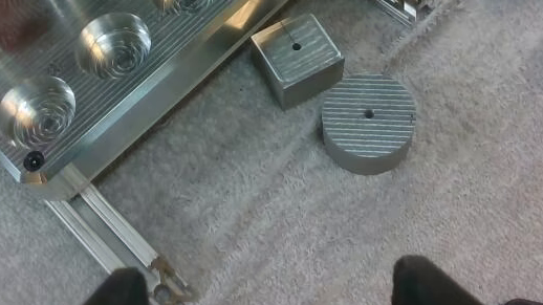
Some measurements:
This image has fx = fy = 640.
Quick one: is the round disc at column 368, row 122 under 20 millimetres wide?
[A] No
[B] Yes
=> A
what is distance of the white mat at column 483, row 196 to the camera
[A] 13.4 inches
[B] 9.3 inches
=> A
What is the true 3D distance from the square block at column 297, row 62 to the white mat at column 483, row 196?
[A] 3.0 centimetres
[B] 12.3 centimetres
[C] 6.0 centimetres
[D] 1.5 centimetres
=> B
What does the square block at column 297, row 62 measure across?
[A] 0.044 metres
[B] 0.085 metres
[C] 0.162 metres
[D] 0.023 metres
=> A
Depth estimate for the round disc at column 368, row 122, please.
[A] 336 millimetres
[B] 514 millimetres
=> A
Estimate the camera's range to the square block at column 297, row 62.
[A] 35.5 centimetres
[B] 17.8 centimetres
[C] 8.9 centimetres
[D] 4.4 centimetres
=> A
